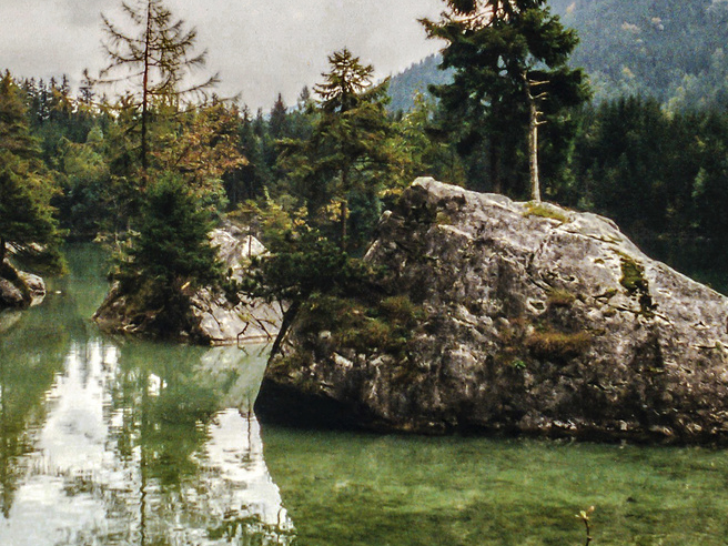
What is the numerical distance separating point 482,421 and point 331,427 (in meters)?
2.47

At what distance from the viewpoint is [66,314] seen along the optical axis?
33336mm

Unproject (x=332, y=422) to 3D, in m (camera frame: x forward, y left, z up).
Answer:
(17.03, 0.62, -2.52)

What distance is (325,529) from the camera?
1125 centimetres

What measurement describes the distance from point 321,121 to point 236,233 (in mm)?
9995

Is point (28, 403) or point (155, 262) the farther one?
point (155, 262)

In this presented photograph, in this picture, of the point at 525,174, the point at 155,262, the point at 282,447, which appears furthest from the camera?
the point at 525,174

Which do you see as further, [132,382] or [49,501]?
[132,382]

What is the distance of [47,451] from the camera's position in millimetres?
14383

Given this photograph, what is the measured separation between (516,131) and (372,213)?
21.7 m

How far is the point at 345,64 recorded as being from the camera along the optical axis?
28801mm

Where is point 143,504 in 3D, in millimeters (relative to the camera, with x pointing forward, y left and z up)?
(12022, 2759, -2851)

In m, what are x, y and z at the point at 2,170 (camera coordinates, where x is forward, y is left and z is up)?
(35.04, 13.72, 3.86)

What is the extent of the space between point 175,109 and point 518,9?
13.6 metres

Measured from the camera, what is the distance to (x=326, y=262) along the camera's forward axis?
17536 millimetres

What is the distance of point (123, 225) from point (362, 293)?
5894 centimetres

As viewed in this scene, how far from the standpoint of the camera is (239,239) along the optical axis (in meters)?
35.4

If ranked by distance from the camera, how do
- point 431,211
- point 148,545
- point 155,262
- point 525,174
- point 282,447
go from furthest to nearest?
point 525,174
point 155,262
point 431,211
point 282,447
point 148,545

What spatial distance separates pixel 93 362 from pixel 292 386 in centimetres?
845

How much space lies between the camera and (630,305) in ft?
56.1

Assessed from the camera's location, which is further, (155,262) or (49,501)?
(155,262)

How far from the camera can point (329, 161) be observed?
92.5ft

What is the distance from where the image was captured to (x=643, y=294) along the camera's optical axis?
17.2 meters
